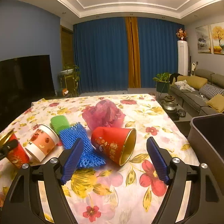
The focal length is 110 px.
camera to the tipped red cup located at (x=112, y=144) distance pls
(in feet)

0.6

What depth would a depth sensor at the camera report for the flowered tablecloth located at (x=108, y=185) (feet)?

0.5

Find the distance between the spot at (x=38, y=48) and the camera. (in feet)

4.3

